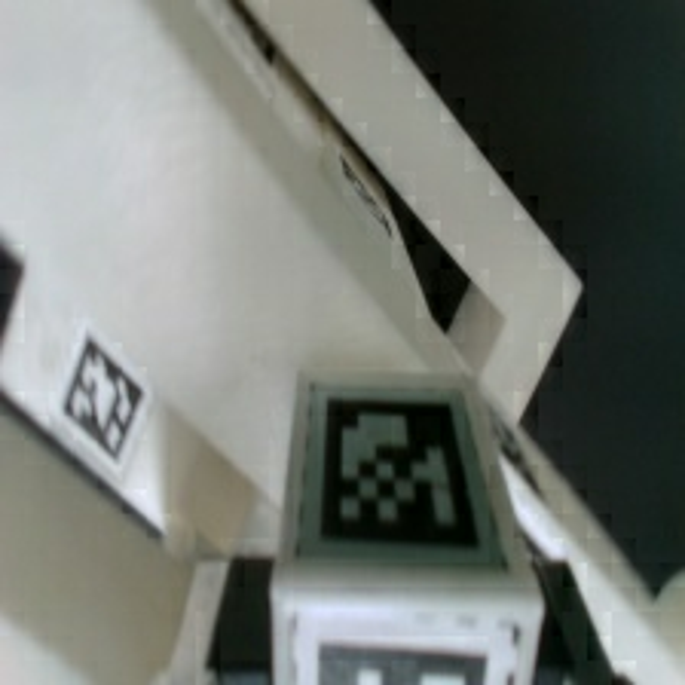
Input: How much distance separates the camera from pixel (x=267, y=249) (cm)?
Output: 8.4 cm.
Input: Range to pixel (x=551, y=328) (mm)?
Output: 171 mm.
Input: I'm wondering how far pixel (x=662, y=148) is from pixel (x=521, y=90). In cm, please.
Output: 5.9 cm.
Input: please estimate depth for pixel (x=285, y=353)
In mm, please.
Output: 89 mm.
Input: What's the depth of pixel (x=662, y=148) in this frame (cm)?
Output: 18.8 cm.
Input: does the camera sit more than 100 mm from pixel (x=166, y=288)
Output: No.
